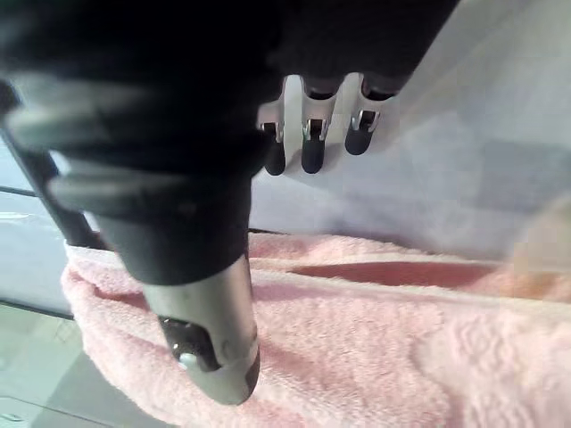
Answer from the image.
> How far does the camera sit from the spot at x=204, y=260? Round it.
It's about 0.06 meters away.
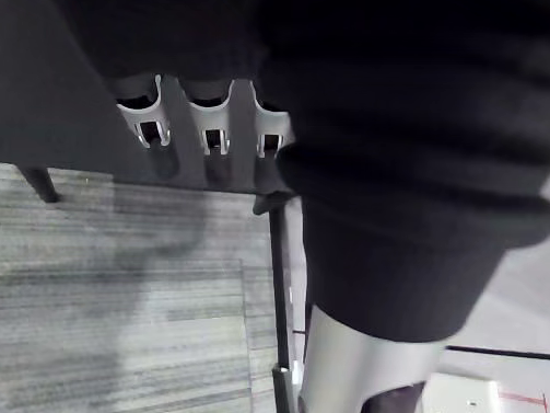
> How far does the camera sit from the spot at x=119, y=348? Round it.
It's about 0.55 meters away.
